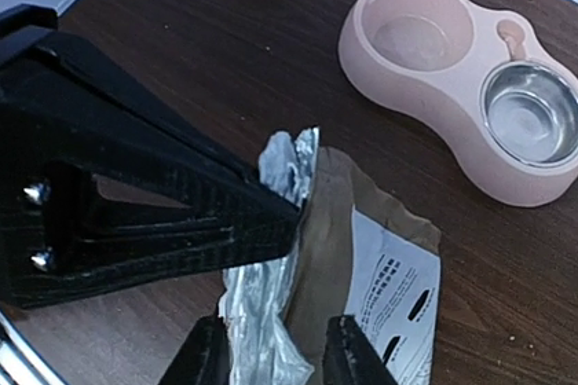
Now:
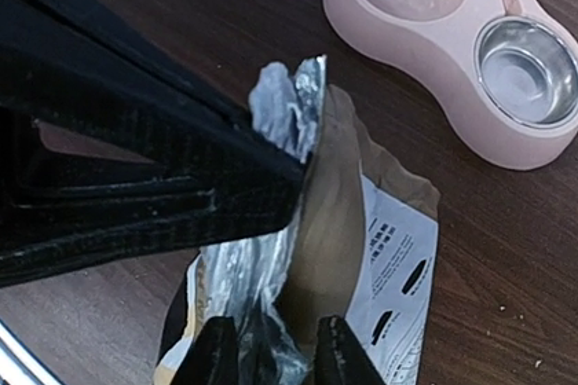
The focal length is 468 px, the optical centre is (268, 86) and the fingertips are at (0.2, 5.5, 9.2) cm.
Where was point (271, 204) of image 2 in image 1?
[274, 236]
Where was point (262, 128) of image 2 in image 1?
[267, 181]
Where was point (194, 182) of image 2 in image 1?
[218, 221]
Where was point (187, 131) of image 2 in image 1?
[212, 184]
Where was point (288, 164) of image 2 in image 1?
[286, 207]
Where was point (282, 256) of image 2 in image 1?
[286, 277]
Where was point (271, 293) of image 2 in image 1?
[278, 306]
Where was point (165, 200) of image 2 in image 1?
[197, 234]
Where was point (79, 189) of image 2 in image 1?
[130, 227]
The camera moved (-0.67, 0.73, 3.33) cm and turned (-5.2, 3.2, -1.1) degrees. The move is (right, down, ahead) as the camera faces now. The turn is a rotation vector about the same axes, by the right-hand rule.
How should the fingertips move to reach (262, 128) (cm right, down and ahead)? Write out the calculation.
Same point in image 1: (267, 181)
Lens distortion: small
Without the rotation = (267, 181) rotated by (5.2, -3.2, 1.1) degrees = (240, 137)
Disparity in x = 240 - 262 = -22 px
Pixels from centre = 240 - 268 = -28 px
Depth = (focal length * move right - pixels from centre * move ahead) / disparity = (468 * (-0.67) - (-28) * 3.33) / (-22) = (-313.56 - (-93.24)) / (-22) = -220.32 / (-22) = 10.0 cm
Right of the camera = (x - centre x) * depth / focal length = (262 - 268) * 10.0 / 468 = -0.1 cm
Down from the camera = (y - centre y) * depth / focal length = (128 - 86) * 10.0 / 468 = 0.9 cm
From the fingertips = (right, down, depth) - fingertips = (-0.1, 0.9, 10.0) - (0.2, 5.5, 9.2) = (-0.3, -4.6, 0.8) cm
Between the fingers? no
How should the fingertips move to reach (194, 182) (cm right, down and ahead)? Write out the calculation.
Same point in image 1: (218, 221)
Lens distortion: small
Without the rotation = (218, 221) rotated by (5.2, -3.2, 1.1) degrees = (191, 176)
Disparity in y = 176 - 182 = -6 px, too small to triangulate
Depth by eye ≈ 8.9 cm
Right of the camera = (x - centre x) * depth / focal length = (194 - 268) * 8.9 / 468 = -1.4 cm
Down from the camera = (y - centre y) * depth / focal length = (182 - 86) * 8.9 / 468 = 1.8 cm
From the fingertips = (right, down, depth) - fingertips = (-1.4, 1.8, 8.9) - (0.2, 5.5, 9.2) = (-1.6, -3.7, -0.3) cm
Between the fingers? no
